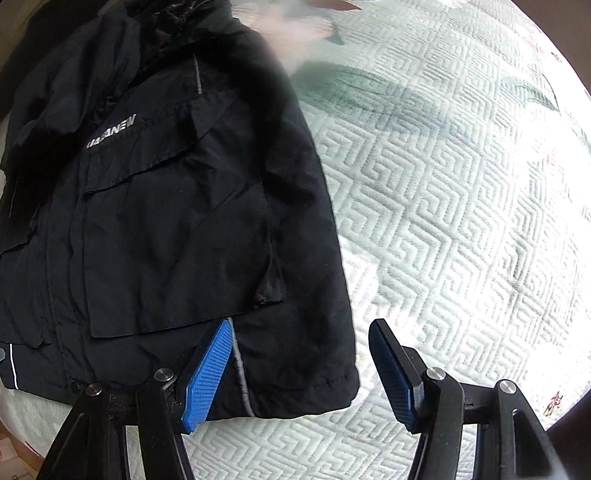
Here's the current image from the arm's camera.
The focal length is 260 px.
Determine whether pixel x=482, y=162 or pixel x=161, y=113 is closer to the camera.
[A] pixel x=161, y=113
[B] pixel x=482, y=162
B
What's the range from the camera to pixel x=329, y=185?
[A] 473 millimetres
[B] 216 millimetres
[C] 99 millimetres
B
Pixel x=224, y=99 is how far from pixel x=482, y=162?
[A] 155 millimetres
[B] 268 millimetres
B
Report the depth value at pixel x=171, y=384.
[A] 65 millimetres
[B] 101 millimetres
A
Of pixel x=473, y=173 and pixel x=266, y=465, which lies nearer to the camera?
[A] pixel x=266, y=465
[B] pixel x=473, y=173
A
How far away does pixel x=224, y=99 sit from the point where this was shot?
[A] 461 millimetres
[B] 233 millimetres
B
